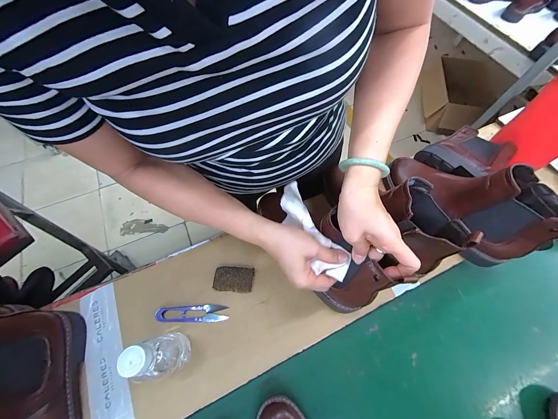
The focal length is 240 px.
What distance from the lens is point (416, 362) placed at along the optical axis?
41.4 cm

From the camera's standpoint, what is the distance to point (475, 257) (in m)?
0.446

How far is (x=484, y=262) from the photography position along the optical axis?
1.447 ft

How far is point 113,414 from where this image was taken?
35.1cm

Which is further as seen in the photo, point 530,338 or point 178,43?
point 530,338

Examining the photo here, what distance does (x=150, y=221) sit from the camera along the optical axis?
4.155 feet

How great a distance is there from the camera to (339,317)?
0.424m

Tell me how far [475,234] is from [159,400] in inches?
19.84

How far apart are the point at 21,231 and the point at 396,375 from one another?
2.773 ft

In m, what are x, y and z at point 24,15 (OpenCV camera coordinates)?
(-0.148, -0.113, 0.138)

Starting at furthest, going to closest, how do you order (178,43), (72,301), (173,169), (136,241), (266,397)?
(136,241) → (72,301) → (266,397) → (173,169) → (178,43)

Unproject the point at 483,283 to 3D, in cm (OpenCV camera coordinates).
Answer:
(42.3, 15.4, 49.4)

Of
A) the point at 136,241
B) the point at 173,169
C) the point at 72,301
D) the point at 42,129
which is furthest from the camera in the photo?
the point at 136,241

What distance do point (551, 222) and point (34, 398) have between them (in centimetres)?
73.5

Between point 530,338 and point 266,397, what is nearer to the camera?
point 266,397

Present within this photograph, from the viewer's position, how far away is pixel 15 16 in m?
0.138

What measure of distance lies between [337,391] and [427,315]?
21.7 cm

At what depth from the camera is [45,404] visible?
0.313 meters

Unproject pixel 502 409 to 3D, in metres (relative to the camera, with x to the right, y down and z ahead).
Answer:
(0.369, 0.329, 0.393)

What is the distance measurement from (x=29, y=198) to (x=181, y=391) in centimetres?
138.8

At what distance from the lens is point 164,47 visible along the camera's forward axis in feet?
0.543

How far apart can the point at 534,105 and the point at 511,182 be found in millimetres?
249

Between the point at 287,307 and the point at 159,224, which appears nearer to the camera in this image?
the point at 287,307
